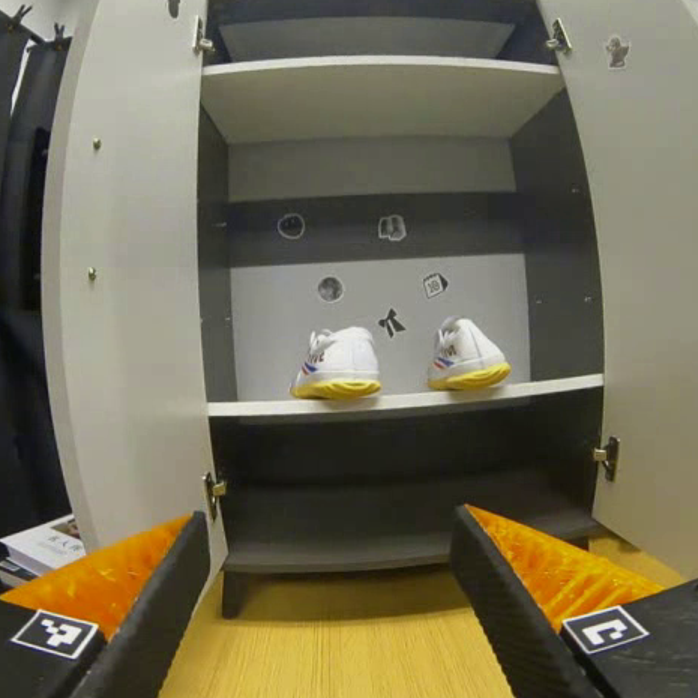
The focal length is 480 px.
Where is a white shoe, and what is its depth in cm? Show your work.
Pixel: (339, 365)
Edges: (302, 363), (377, 363)
Size in the image = 377 − 302 = 75 px
True size ≈ 7.9 cm
Depth = focal length × true size / size in the image = 480 × 7.9 / 75 = 50.6 cm
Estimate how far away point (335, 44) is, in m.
0.685
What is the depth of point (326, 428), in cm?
79.0
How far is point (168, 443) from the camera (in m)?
0.405
